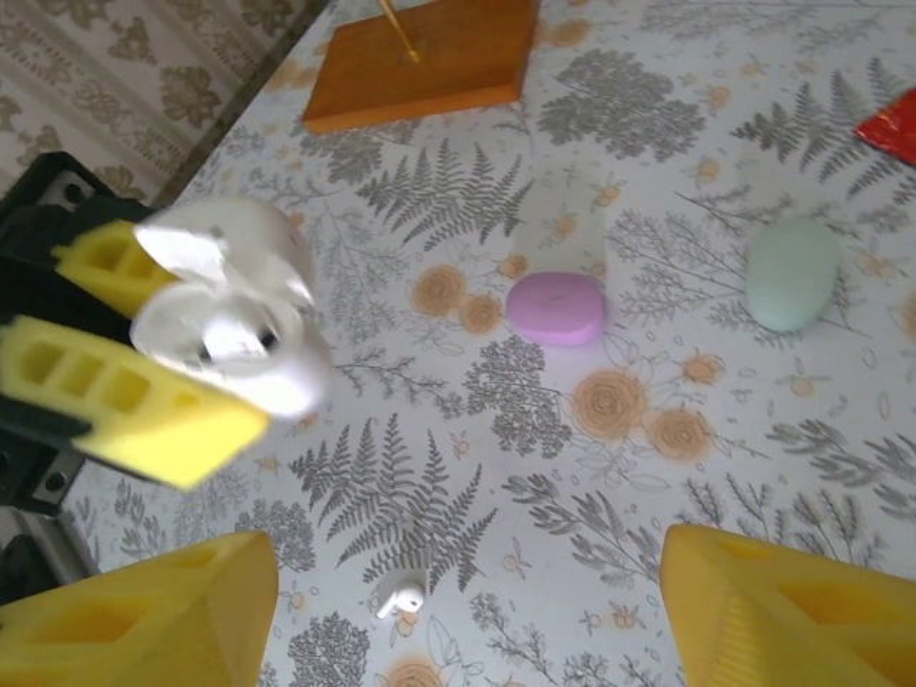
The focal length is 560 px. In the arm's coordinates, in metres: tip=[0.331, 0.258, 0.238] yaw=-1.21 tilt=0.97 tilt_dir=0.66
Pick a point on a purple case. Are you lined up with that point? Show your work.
Purple case: at (557, 307)
Spot straight below the gripper: (642, 598)
Offset right in the image ~ -0.020 m
Offset up in the image ~ 0.156 m
Image right, in the arm's axes = (cos(yaw), sin(yaw)) = (cos(-1.21), sin(-1.21)) = (0.353, -0.936)
Image up, in the arm's axes = (-sin(yaw), cos(yaw)) = (0.936, 0.353)
Move = offset right * image right + offset up * image up = -0.020 * (0.353, -0.936) + 0.156 * (0.936, 0.353) = (0.139, 0.074) m
New position = tip + move = (0.331, 0.258) + (0.139, 0.074) = (0.470, 0.332) m
Length of the move = sqrt(0.139**2 + 0.074**2) = 0.157 m
Lined up (within 0.02 m)? 0.157 >= 0.02, so no
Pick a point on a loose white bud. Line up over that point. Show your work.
Loose white bud: at (404, 596)
Spot straight below the gripper: (642, 598)
Offset right in the image ~ -0.130 m
Offset up in the image ~ 0.005 m
Image right, in the arm's axes = (cos(yaw), sin(yaw)) = (cos(-1.21), sin(-1.21)) = (0.353, -0.936)
Image up, in the arm's axes = (-sin(yaw), cos(yaw)) = (0.936, 0.353)
Move = offset right * image right + offset up * image up = -0.130 * (0.353, -0.936) + 0.005 * (0.936, 0.353) = (-0.041, 0.123) m
New position = tip + move = (0.331, 0.258) + (-0.041, 0.123) = (0.290, 0.381) m
Length of the move = sqrt((-0.041)**2 + 0.123**2) = 0.130 m
Lined up to begin with (within 0.02 m)? 0.130 >= 0.02, so no
